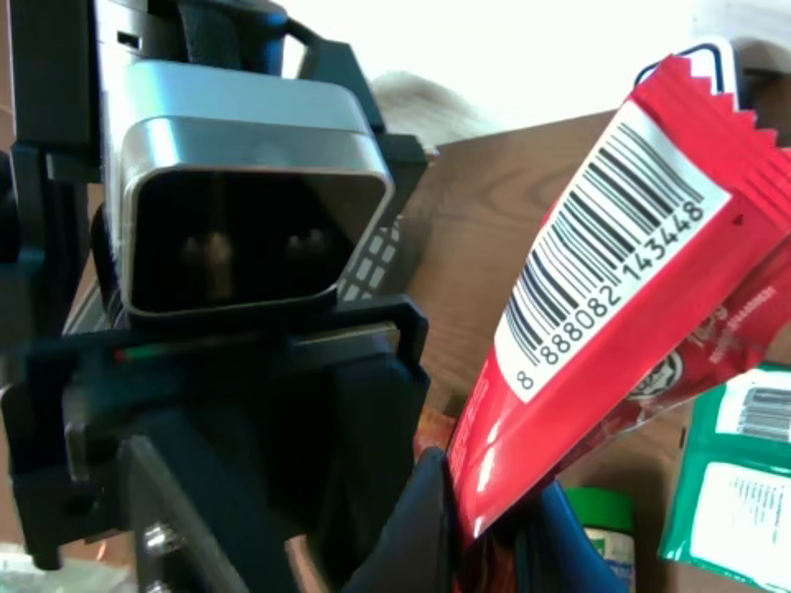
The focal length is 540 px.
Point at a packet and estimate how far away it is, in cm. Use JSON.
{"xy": [688, 196], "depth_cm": 6.2}
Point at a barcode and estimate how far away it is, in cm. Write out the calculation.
Pixel: (765, 420)
Opposite edges: (763, 438), (771, 389)
Span in pixels = √((771 - 763)² + (438 - 389)²) = 50 px
Actual span ≈ 3.3 cm
Distance = focal length × actual span / span in pixels = 540 × 3.3 / 50 = 35.6 cm
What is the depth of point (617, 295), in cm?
6.5
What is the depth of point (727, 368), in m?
0.070
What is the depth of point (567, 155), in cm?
61.7
